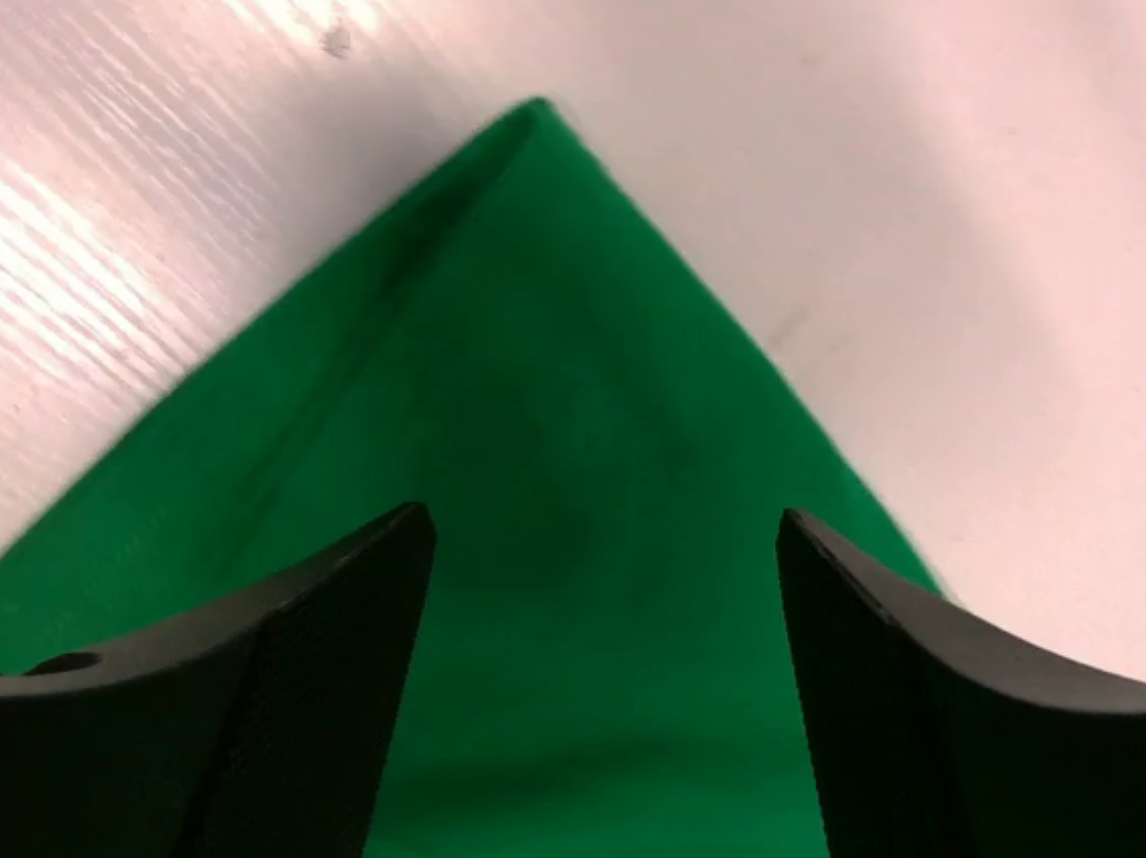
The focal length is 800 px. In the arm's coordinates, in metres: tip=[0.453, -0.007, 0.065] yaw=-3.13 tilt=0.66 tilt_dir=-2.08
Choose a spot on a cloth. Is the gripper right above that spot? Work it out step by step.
Cloth: pixel (505, 359)
Going straight down, the gripper lands at: (532, 433)
Gap right in the picture ≈ -0.006 m
Gap up in the picture ≈ 0.019 m
Picture right, in the arm's axes = (cos(yaw), sin(yaw)) = (cos(-3.13), sin(-3.13)) = (-1.000, -0.012)
Picture up, in the arm's axes = (-sin(yaw), cos(yaw)) = (0.012, -1.000)
Move = gap right · picture right + gap up · picture up = -0.006 · (-1.000, -0.012) + 0.019 · (0.012, -1.000) = (0.006, -0.019) m
Goal = tip + move = (0.453, -0.007) + (0.006, -0.019) = (0.459, -0.026) m
Distance to move = √(0.006² + (-0.019)²) = 0.01992 m
Lined up (within 0.02 m)? 0.01992 < 0.02, so yes
